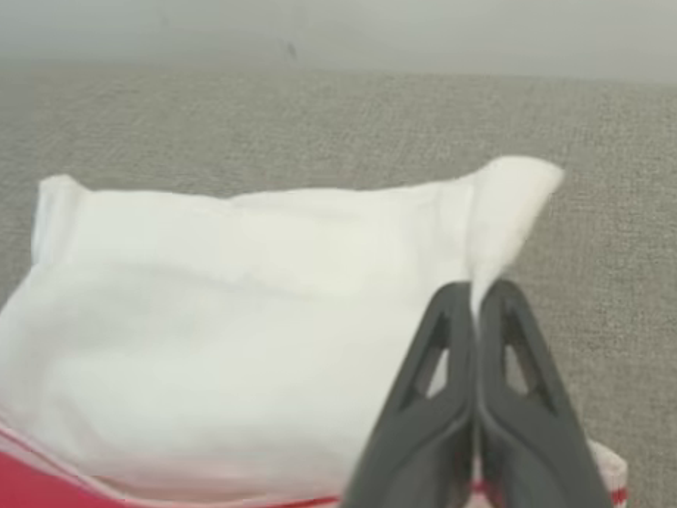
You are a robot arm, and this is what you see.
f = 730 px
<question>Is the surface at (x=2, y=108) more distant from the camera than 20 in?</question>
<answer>no</answer>
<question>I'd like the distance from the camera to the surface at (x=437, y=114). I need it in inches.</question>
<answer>Looks like 12.2 in.</answer>
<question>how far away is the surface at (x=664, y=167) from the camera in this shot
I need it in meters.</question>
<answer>The camera is 0.257 m from the surface at (x=664, y=167).</answer>
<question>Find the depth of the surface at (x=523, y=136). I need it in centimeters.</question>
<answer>I'd estimate 28.6 cm.</answer>
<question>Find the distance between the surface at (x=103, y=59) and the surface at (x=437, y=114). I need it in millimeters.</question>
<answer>Estimated: 377 mm.</answer>
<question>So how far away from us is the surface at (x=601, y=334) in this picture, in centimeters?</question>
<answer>The surface at (x=601, y=334) sits about 20.5 cm away.</answer>
